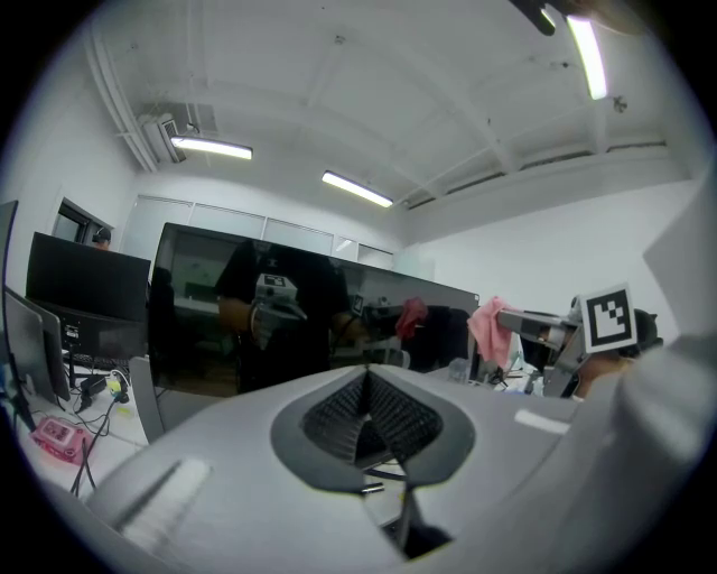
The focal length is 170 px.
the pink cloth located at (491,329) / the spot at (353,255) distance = 9.8 ft.
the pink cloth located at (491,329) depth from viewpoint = 0.7 ft.
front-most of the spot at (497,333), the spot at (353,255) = The spot at (497,333).
